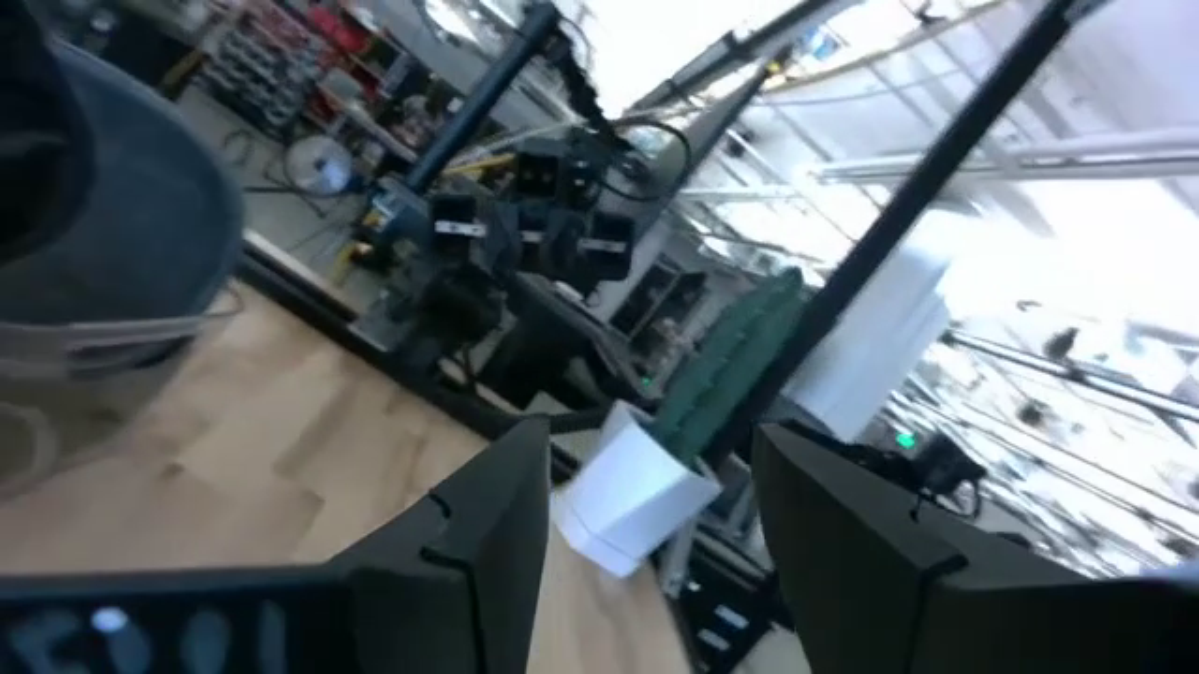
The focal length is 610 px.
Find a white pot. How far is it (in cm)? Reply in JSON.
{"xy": [634, 495], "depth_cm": 59.5}
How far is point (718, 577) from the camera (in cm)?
74.5
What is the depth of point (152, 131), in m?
0.318
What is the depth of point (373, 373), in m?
0.660
